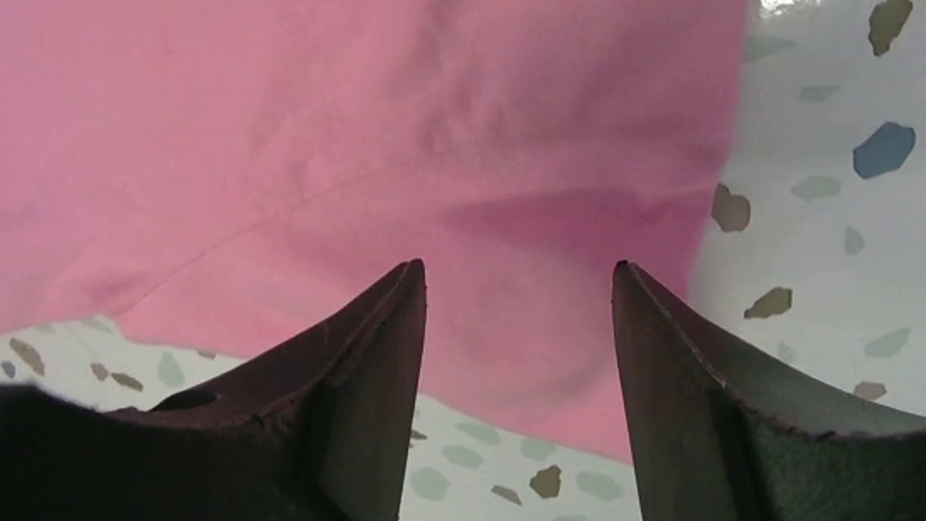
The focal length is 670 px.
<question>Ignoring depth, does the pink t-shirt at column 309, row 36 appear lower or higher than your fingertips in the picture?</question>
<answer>Higher.</answer>
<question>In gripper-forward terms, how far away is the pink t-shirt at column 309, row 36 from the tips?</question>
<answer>63 millimeters.</answer>
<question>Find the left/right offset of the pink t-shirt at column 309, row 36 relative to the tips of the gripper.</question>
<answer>Left 55 millimeters.</answer>
